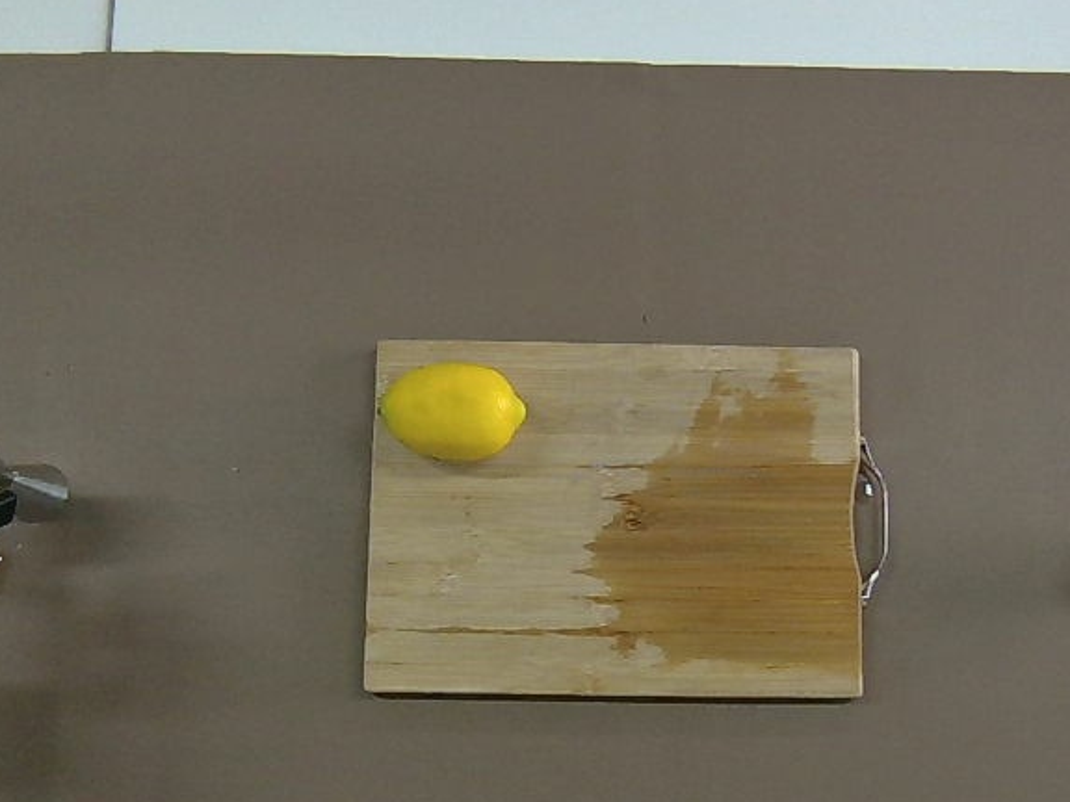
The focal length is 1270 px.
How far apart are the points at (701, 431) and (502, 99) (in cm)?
29.0
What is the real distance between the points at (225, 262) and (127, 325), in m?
0.082
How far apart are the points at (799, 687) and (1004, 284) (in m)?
0.327
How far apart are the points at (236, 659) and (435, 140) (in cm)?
39.8
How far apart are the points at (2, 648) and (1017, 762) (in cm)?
68.9
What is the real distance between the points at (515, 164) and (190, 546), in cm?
35.8
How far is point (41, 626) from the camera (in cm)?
86.2
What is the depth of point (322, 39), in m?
0.934
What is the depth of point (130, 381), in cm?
89.2
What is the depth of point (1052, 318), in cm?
90.7
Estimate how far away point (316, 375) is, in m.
0.894
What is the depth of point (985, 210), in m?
0.923
